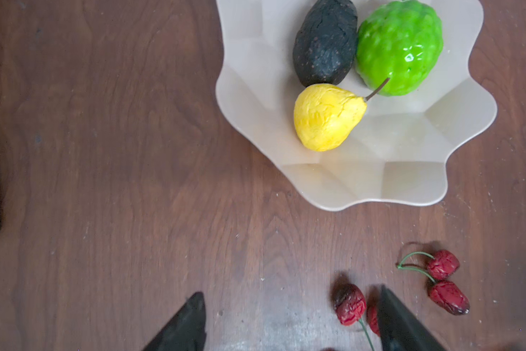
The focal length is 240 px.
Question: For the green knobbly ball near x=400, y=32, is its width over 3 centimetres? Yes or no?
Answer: Yes.

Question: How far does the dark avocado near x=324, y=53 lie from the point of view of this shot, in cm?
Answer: 20.1

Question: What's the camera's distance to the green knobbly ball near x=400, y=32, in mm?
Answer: 197

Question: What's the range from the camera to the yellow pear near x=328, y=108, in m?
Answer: 0.190

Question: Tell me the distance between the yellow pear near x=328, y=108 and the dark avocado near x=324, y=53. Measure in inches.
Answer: 1.8

